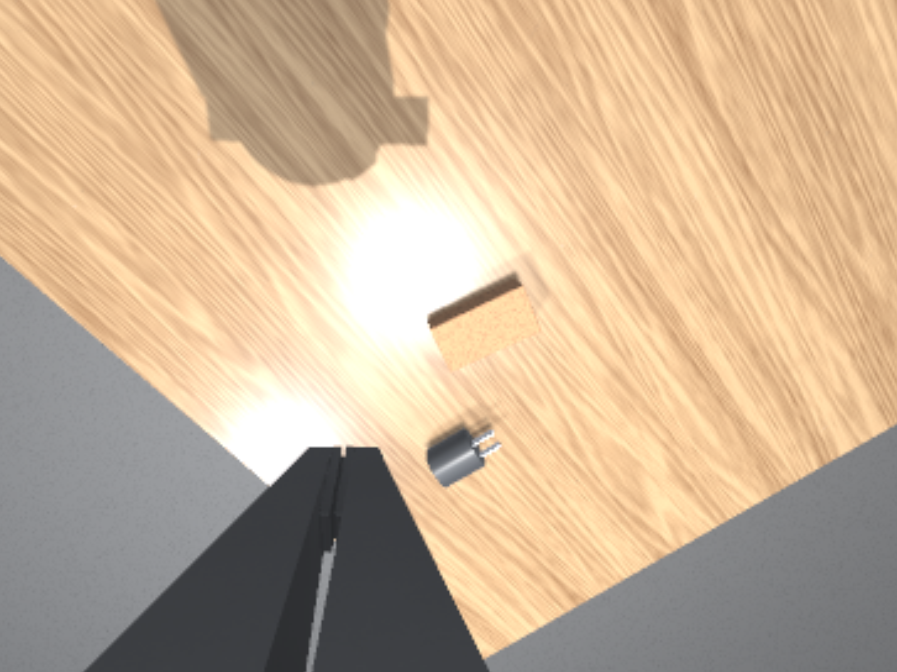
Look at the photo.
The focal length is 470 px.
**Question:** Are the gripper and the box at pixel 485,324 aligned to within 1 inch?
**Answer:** no

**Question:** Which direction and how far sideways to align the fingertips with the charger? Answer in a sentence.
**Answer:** To line the gripper up with the charger, it needs to move 2.4 inches to the right.

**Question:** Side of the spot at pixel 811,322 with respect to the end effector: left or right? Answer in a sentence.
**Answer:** To center on the spot at pixel 811,322, the arm must translate right.

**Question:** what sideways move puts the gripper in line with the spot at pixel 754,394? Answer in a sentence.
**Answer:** Seen from the wrist camera, the spot at pixel 754,394 is offset from the fingertips by 12.1 inches to the right.

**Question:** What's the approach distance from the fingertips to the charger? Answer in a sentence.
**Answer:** Projected onto the approach axis, the distance from the fingertips to the charger comes to 8.7 inches.

